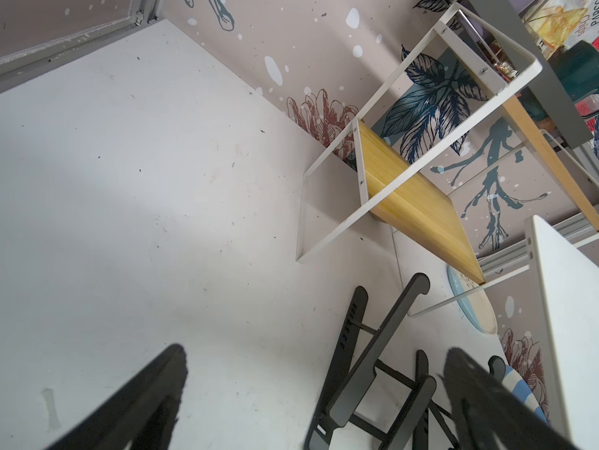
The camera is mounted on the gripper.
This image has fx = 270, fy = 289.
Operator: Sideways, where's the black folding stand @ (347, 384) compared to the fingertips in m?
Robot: 0.035 m to the right
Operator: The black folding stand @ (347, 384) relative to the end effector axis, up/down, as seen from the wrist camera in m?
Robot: 0.228 m down
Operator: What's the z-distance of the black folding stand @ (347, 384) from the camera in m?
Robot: around 0.314 m
